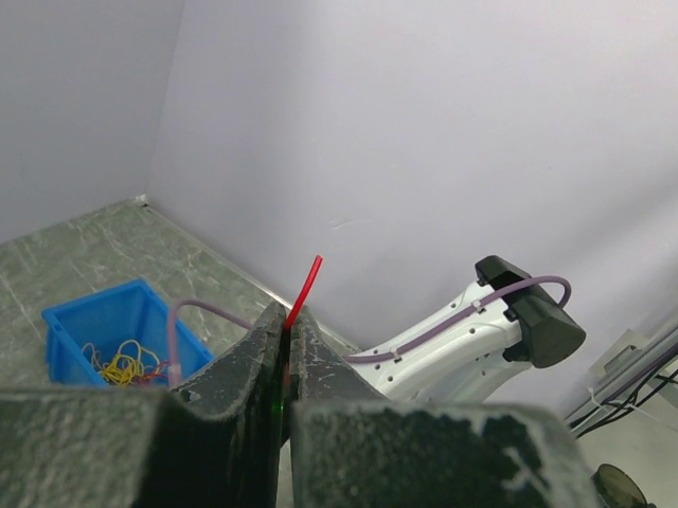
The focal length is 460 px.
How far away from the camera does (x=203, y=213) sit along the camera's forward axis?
102.3 centimetres

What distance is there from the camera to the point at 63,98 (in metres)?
0.73

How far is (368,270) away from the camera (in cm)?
91.4

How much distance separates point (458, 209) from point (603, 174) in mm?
217

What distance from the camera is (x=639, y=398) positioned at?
30.44 inches

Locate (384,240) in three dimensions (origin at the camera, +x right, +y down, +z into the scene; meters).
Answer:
(0.084, -0.025, 0.878)

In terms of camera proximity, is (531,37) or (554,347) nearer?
(554,347)

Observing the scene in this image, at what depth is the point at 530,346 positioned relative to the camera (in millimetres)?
471

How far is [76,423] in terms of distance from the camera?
0.104ft

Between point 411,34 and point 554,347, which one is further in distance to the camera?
point 411,34

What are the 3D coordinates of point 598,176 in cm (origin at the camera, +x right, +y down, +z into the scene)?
(38.7, -11.7, 70.8)

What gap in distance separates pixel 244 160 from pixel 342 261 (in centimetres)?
28.9

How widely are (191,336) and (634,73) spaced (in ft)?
2.34

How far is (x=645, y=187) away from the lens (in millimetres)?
691

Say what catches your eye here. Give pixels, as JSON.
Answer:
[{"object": "red wire", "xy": [307, 284]}]

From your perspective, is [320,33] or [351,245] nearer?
[320,33]

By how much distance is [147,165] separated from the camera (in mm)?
1018

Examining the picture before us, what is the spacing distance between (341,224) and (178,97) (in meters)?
0.43
